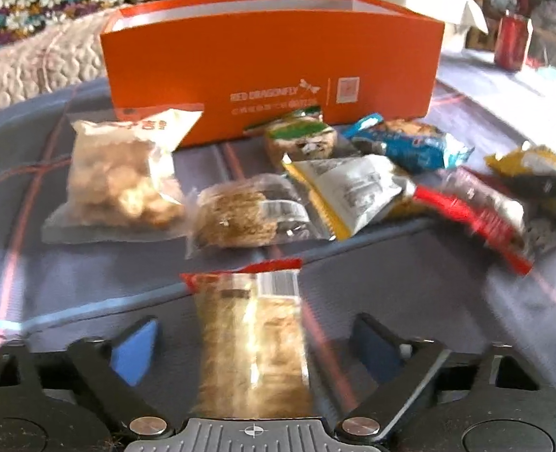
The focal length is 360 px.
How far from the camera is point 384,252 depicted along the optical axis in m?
0.20

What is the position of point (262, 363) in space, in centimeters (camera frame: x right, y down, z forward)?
(-0.5, 4.8, 12.0)

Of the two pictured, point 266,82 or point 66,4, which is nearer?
point 266,82

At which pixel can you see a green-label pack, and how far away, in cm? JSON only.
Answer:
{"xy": [302, 139], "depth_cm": 25.1}

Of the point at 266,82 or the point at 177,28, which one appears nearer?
the point at 177,28

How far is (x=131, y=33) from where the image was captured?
0.20 meters

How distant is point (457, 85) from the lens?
0.43 meters

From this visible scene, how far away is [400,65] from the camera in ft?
0.93

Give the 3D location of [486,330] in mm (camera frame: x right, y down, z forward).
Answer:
(109, 53, 160)

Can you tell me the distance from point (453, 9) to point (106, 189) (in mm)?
1260

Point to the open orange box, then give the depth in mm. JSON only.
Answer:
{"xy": [275, 73], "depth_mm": 257}

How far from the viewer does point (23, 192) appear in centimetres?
24.2

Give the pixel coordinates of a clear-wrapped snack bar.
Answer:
[254,345]

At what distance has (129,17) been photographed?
0.32m

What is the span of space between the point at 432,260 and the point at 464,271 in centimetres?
2.1

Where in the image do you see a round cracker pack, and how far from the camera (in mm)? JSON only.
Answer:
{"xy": [241, 219], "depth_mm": 184}

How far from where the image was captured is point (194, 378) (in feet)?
0.47

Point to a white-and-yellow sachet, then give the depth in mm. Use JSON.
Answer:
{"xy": [353, 190], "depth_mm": 207}

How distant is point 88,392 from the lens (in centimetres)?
6.9

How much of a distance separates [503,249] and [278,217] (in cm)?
13.2

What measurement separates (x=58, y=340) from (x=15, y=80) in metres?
0.77

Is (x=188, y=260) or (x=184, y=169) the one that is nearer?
(x=188, y=260)
